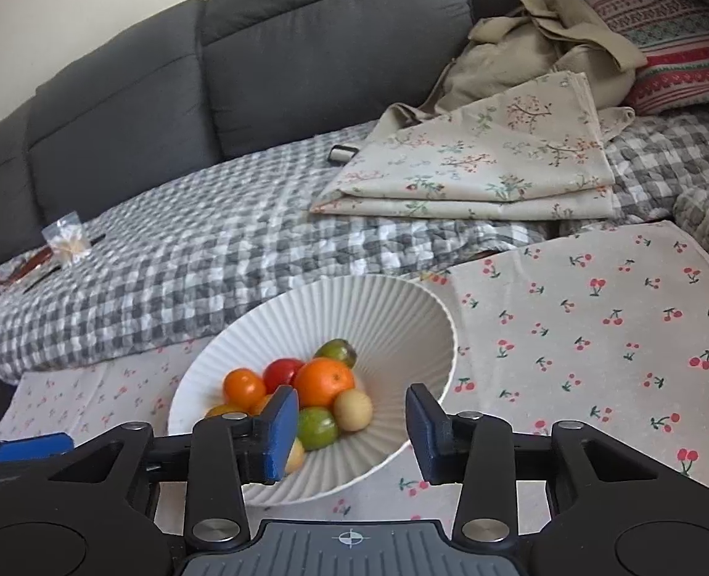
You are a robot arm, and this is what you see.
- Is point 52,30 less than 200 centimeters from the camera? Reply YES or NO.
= YES
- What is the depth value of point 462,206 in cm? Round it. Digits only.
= 42
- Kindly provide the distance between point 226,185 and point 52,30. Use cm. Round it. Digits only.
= 98
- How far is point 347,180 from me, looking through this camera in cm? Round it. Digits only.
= 50
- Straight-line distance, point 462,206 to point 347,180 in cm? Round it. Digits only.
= 14
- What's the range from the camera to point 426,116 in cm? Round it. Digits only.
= 67
